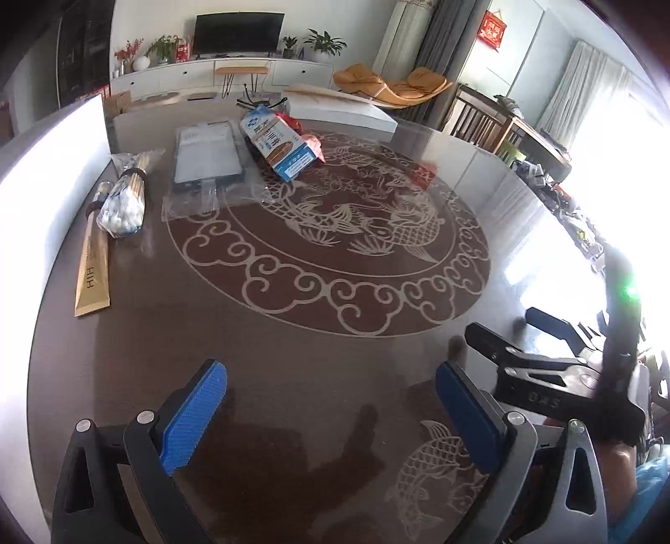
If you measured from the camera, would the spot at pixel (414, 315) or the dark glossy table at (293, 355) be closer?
the dark glossy table at (293, 355)
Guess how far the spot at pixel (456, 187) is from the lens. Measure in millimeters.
354 millimeters
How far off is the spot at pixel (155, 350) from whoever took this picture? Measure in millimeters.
128 millimeters
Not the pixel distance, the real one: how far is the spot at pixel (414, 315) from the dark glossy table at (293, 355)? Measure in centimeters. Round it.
10 centimeters
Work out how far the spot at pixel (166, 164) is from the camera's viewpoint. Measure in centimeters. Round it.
23 centimeters
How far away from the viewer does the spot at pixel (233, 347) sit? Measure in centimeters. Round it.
14 centimeters
